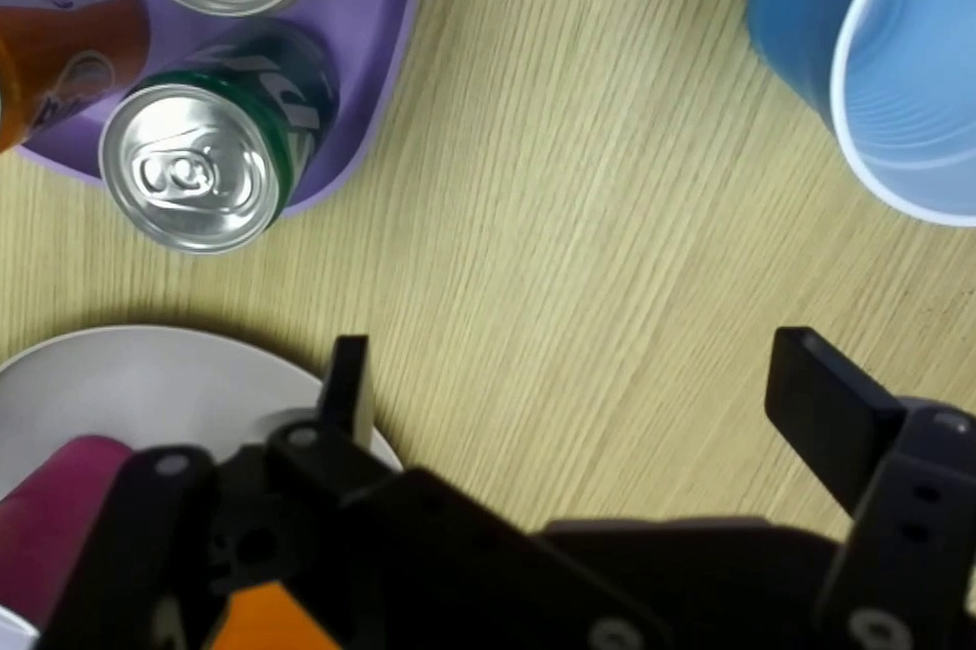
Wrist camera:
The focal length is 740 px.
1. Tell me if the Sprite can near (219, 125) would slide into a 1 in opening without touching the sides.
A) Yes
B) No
B)
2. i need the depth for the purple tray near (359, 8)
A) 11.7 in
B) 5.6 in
A)
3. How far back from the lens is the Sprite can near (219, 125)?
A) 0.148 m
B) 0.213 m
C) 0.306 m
B)
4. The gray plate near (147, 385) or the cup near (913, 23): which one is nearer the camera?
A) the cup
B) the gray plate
A)
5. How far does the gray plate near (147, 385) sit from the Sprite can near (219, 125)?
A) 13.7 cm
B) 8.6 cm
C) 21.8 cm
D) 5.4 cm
C)
